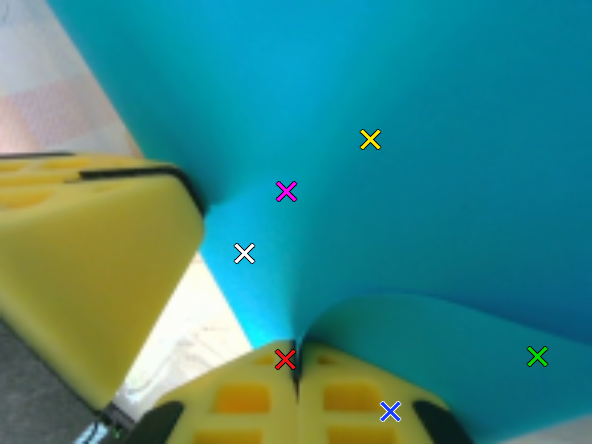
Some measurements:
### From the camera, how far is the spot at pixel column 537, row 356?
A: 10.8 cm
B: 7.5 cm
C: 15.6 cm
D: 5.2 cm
D

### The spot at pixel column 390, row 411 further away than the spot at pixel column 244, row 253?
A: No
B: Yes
A

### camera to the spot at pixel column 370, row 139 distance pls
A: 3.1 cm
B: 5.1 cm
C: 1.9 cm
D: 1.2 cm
B

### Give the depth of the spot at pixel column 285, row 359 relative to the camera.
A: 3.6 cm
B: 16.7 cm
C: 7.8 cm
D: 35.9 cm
C

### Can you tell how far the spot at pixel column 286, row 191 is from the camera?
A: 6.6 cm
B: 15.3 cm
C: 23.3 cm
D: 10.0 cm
A

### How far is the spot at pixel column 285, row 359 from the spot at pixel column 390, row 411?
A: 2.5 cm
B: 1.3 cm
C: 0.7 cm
A

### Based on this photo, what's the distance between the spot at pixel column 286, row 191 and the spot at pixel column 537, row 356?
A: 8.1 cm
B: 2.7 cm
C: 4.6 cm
C

